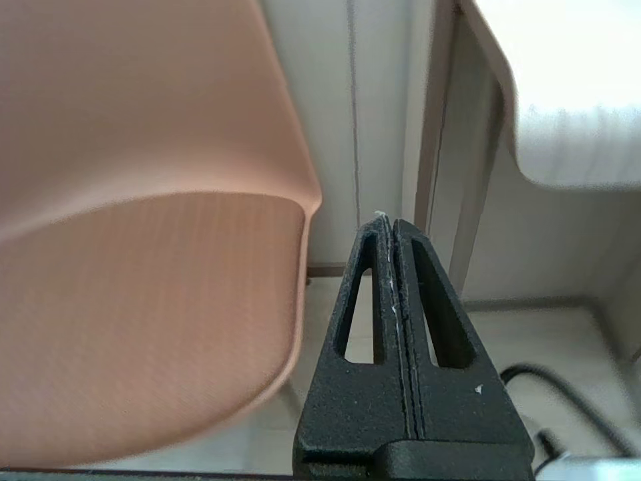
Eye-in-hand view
The depth of point (617, 429) is 77.4 centimetres.
Relative to the camera, point (629, 311) sits at a depth of 82.3 centimetres.
Measured from the camera, point (188, 123) is 69.8 centimetres away.
Measured from the camera, the farther of point (525, 325) and point (539, 96) is point (525, 325).
Out of point (633, 335) and point (117, 122), the one further from the camera is point (633, 335).
Measured point to point, point (633, 335) and point (539, 96) are 80.5 centimetres apart.
